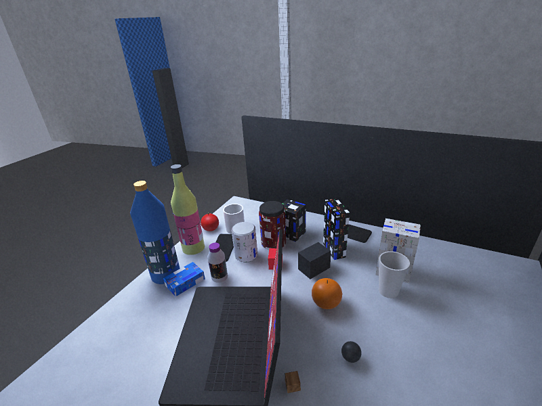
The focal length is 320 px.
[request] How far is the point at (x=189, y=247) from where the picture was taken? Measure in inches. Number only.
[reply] 41
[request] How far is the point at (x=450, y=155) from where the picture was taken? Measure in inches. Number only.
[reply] 41
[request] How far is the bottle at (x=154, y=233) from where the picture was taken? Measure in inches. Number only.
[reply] 34
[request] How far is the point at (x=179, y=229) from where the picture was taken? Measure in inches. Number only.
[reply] 40
